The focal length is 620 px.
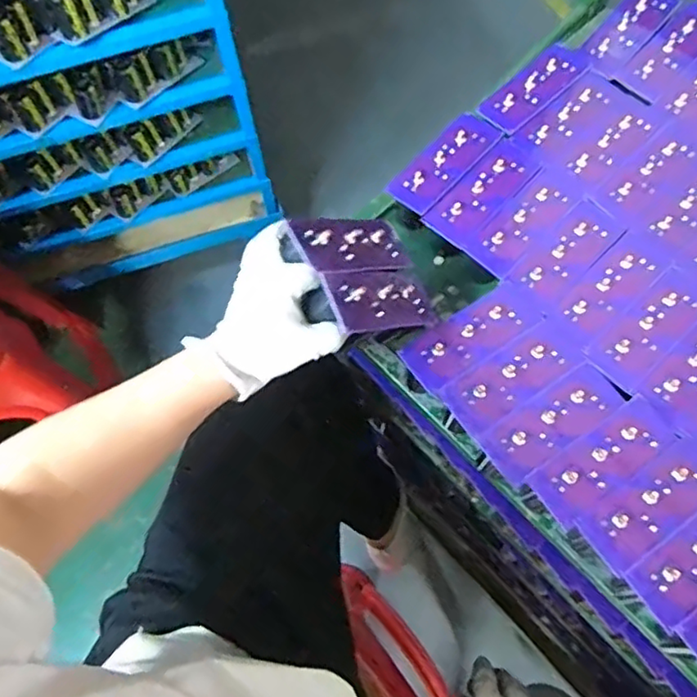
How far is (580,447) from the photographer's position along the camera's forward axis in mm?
550

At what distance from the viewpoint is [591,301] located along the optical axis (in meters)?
0.61

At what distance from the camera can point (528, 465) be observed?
0.54 meters

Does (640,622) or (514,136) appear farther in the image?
(514,136)

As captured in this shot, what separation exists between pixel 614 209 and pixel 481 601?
0.79 m

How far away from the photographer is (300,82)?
149.3cm

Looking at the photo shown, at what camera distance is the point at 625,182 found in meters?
0.66

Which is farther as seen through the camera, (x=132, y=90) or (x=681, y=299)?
(x=132, y=90)

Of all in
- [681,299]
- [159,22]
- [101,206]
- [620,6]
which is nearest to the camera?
[681,299]

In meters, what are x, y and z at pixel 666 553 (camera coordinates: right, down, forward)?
(0.263, 0.170, 0.517)

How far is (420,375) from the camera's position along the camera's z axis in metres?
0.59

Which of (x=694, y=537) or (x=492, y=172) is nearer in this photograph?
(x=694, y=537)

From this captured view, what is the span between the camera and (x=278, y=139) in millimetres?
1422

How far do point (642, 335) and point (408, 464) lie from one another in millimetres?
347

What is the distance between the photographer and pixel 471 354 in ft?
1.93

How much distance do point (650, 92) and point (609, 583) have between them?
1.724 ft

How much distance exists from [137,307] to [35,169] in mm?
360

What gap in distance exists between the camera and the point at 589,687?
2.852 feet

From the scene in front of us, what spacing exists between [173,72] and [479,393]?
70.7cm

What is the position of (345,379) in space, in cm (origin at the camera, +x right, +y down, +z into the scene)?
(-0.3, 3.6, 71.1)

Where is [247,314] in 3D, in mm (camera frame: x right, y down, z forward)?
(-83, -28, 512)

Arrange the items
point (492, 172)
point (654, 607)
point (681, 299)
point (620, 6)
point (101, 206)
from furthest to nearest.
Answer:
point (101, 206), point (620, 6), point (492, 172), point (681, 299), point (654, 607)

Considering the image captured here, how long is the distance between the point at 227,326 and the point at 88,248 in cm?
78.2
